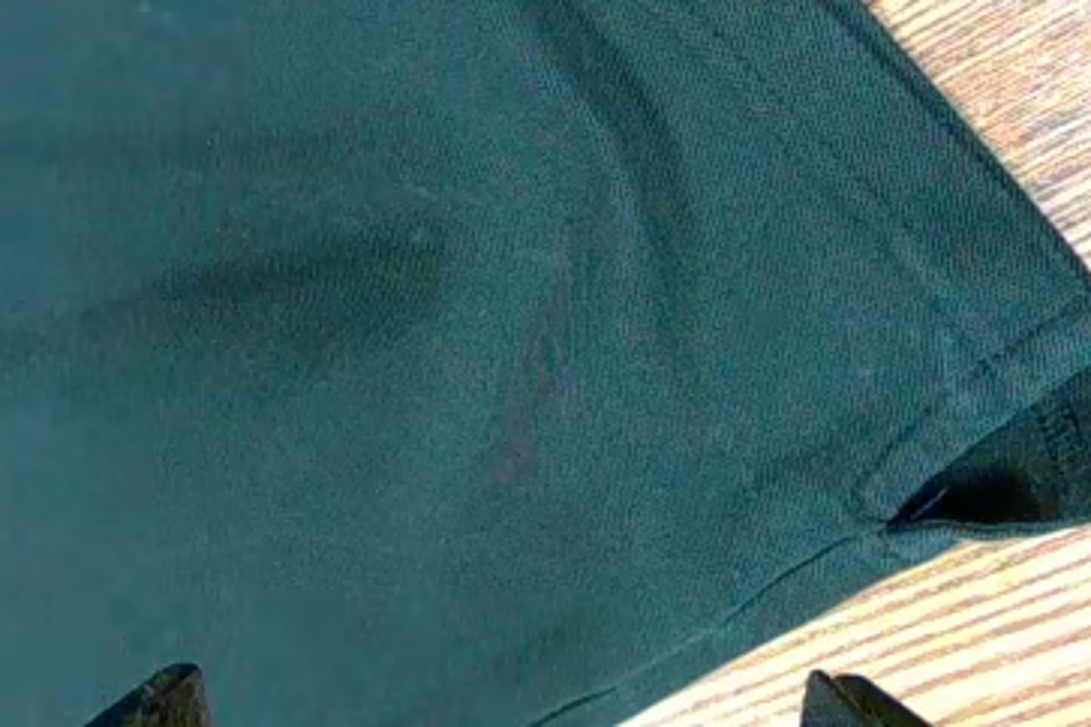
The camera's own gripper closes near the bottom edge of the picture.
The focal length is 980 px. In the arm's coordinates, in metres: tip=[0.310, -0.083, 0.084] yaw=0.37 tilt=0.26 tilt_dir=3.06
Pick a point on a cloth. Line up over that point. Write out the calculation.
Cloth: pixel (320, 274)
Where the gripper would land: (649, 390)
Error right in the picture ~ -0.066 m
Error up in the picture ~ 0.018 m
Picture right, in the arm's axes = (cos(yaw), sin(yaw)) = (cos(0.37), sin(0.37)) = (0.932, 0.362)
Picture up, in the arm's axes = (-sin(yaw), cos(yaw)) = (-0.362, 0.932)
Move = error right * picture right + error up * picture up = -0.066 * (0.932, 0.362) + 0.018 * (-0.362, 0.932) = (-0.068, -0.007) m
Target = tip + move = (0.310, -0.083) + (-0.068, -0.007) = (0.242, -0.090) m
Distance to move = sqrt((-0.068)**2 + (-0.007)**2) = 0.068 m
Lined up already (within 0.02 m)? 0.068 >= 0.02, so no
